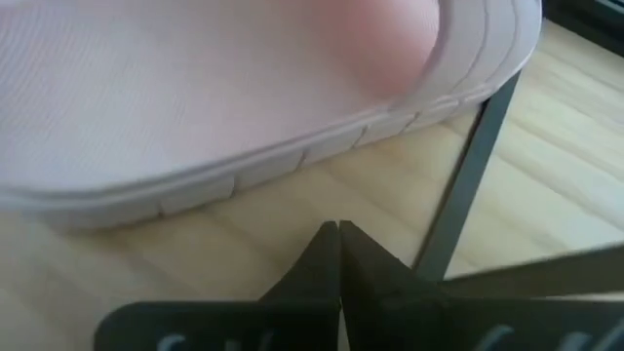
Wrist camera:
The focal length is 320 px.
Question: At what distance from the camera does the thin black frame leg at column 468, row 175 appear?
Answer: Roughly 0.131 metres.

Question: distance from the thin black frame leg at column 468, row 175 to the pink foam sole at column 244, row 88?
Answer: Just about 0.098 metres.

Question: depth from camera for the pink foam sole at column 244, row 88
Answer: Approximately 0.119 metres.

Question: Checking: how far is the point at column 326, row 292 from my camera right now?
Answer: 0.061 metres.

